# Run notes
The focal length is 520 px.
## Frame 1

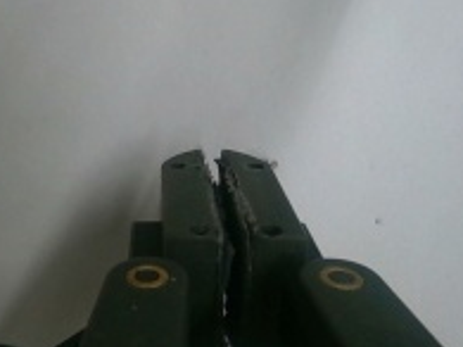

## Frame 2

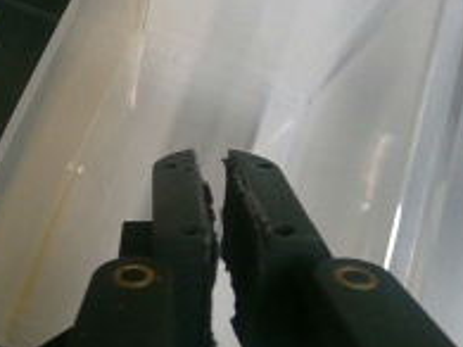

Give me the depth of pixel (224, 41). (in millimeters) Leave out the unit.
196

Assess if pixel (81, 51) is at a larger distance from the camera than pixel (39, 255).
No.

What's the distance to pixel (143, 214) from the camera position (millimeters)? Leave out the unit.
190

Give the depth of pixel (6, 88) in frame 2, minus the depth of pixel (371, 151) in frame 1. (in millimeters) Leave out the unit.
33

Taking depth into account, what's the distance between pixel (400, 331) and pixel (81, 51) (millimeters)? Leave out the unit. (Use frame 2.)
95

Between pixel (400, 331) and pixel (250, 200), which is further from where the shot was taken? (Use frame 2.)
pixel (250, 200)

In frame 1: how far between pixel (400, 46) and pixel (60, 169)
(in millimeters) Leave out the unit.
102

